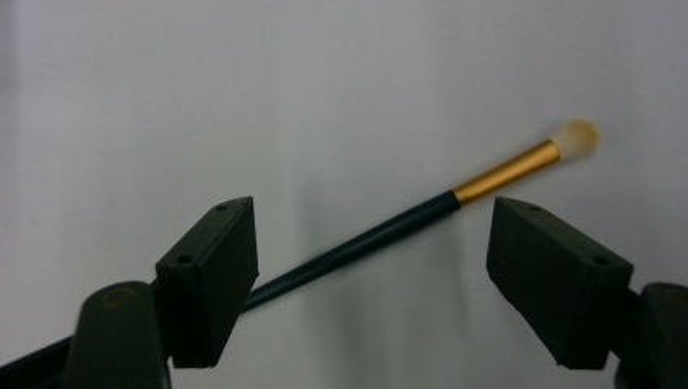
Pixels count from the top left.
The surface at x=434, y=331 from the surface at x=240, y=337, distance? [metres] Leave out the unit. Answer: 0.072
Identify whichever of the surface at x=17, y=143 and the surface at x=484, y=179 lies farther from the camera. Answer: surface at x=17, y=143
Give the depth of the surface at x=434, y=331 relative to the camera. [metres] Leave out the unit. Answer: 0.121
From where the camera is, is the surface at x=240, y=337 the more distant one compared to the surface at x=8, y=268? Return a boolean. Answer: False
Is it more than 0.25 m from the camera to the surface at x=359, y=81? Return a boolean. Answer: False
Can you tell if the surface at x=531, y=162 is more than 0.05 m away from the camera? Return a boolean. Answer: True
